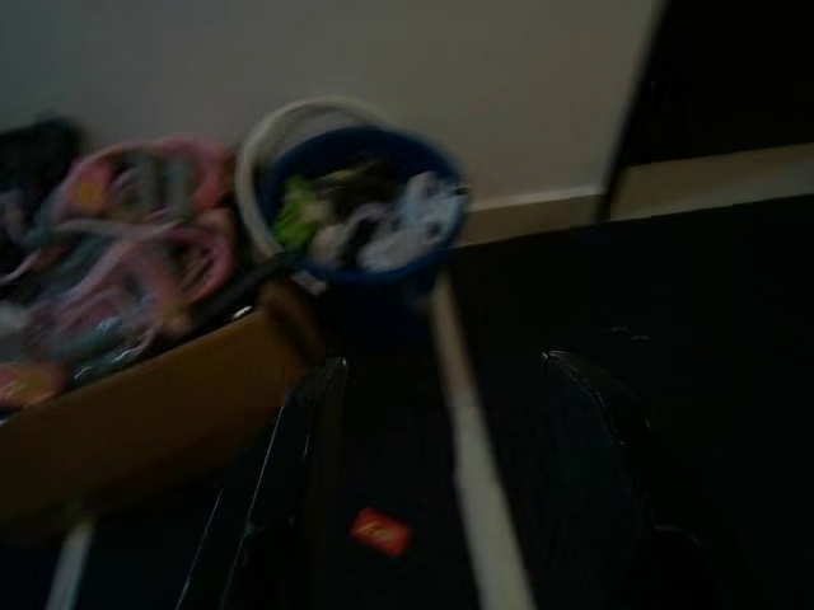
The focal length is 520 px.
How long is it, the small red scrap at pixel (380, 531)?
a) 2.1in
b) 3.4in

b)

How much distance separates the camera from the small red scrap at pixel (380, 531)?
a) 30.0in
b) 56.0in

a)

